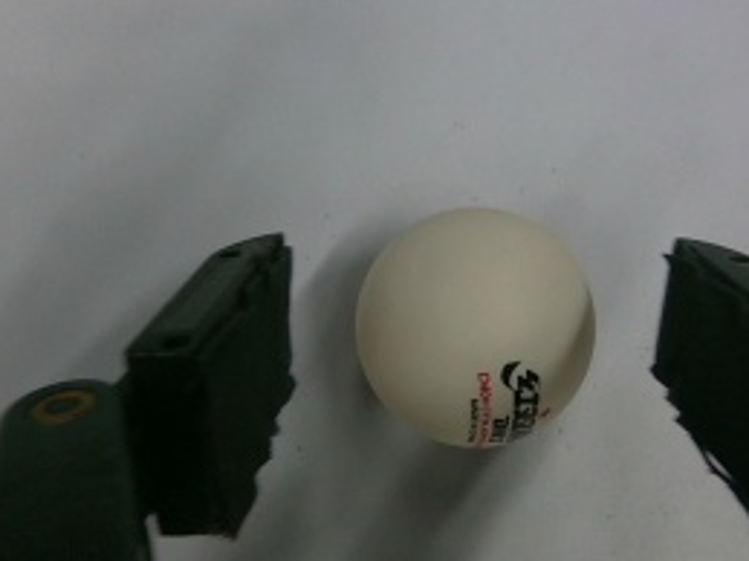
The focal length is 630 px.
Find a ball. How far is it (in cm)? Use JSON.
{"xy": [472, 328], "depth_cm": 8.9}
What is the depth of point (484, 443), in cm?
9.8
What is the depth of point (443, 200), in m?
0.130
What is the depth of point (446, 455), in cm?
12.3
